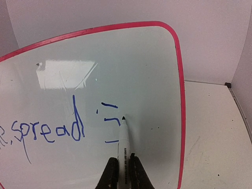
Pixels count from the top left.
- the marker @ 123,138 / the point at 220,54 distance: 51.3 cm
- true distance the point at 34,17 to the point at 163,134: 72.9 cm
- camera depth of the marker @ 123,138: 11.2 cm
